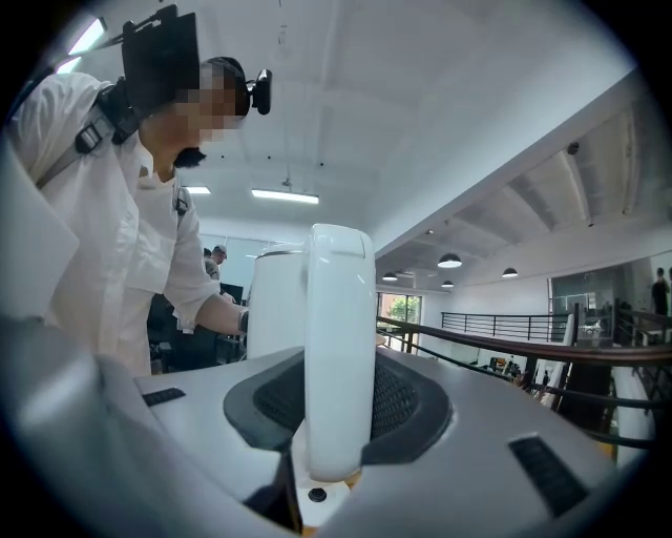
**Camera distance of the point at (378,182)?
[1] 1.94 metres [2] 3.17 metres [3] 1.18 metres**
[2]

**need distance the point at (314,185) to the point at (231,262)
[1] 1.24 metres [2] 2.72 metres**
[2]

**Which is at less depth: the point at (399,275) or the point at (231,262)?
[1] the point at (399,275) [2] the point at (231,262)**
[2]

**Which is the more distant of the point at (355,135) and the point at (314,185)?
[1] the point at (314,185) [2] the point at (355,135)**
[1]

